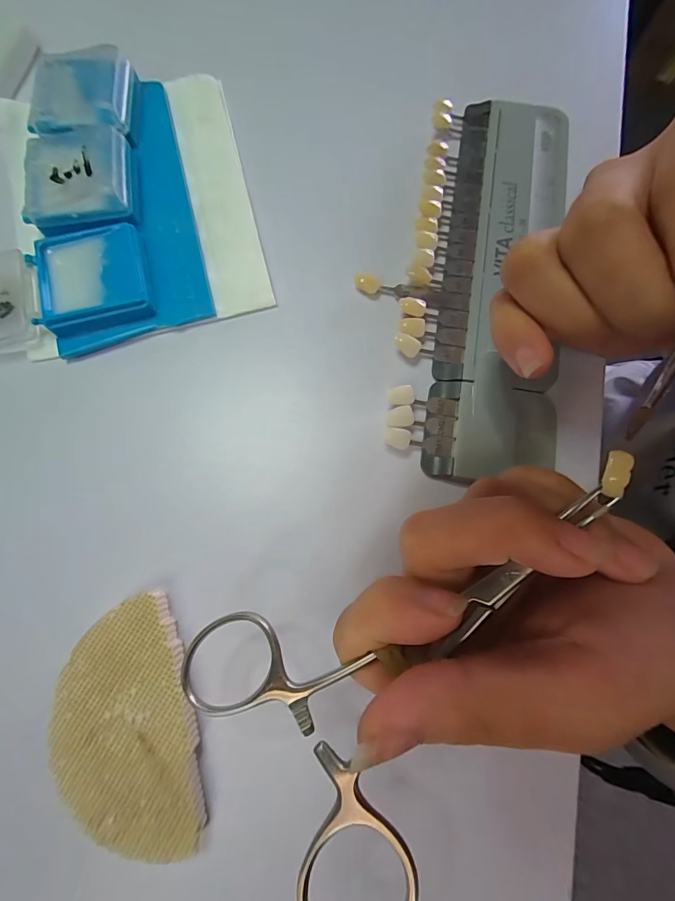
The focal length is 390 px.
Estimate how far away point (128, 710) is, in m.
0.123
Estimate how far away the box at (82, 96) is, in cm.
18.2
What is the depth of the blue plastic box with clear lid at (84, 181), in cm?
16.9
